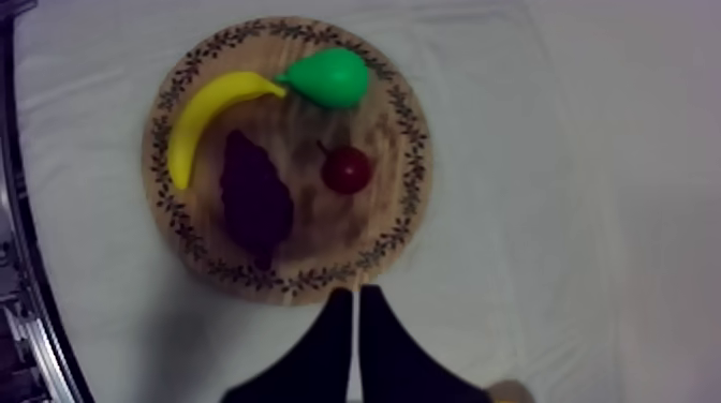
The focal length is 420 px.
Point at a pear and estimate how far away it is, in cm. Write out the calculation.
Location: (326, 78)
Endpoints: (312, 101), (343, 48)
Size in the image = √((343 − 312)² + (101 − 48)²) = 61 px
Real size ≈ 6.0 cm
Depth = focal length × real size ÷ size in the image = 420 × 6.0 ÷ 61 = 41.3 cm
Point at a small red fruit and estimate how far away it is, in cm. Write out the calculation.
Location: (347, 169)
Endpoints: (325, 159), (368, 181)
Size in the image = √((368 − 325)² + (181 − 159)²) = 48 px
Real size ≈ 4.8 cm
Depth = focal length × real size ÷ size in the image = 420 × 4.8 ÷ 48 = 42.0 cm
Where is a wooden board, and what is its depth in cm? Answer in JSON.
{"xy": [406, 129], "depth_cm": 45.0}
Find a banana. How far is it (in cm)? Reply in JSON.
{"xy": [209, 112], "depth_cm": 37.3}
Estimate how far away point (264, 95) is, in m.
0.413
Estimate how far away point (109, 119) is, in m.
0.364
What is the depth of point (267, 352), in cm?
39.3
